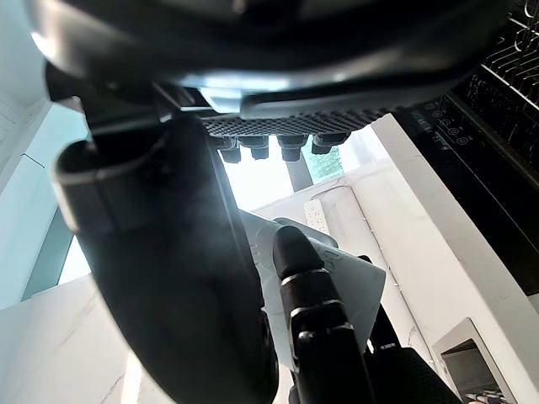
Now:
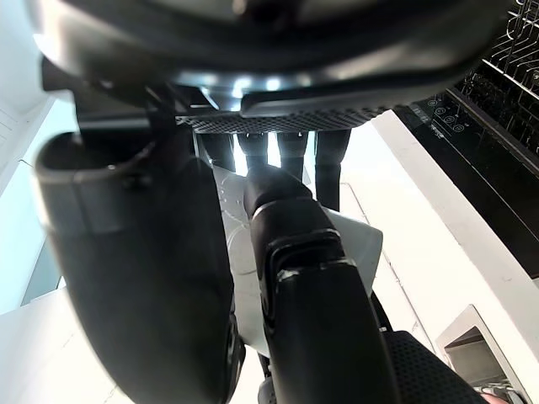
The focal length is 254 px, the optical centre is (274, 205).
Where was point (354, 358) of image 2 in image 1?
out of view
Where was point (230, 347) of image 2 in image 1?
on the gripper
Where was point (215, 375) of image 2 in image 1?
on the gripper
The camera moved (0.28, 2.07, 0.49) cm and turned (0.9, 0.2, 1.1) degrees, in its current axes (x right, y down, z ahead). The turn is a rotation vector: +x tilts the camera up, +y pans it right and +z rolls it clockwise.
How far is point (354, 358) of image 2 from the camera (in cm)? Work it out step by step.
In image 1: out of view, so can't triangulate
Estimated depth ≈ 4.5 cm
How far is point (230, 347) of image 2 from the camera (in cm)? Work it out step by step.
In image 1: it moves with the camera, so can't triangulate
Estimated depth ≈ 6.8 cm
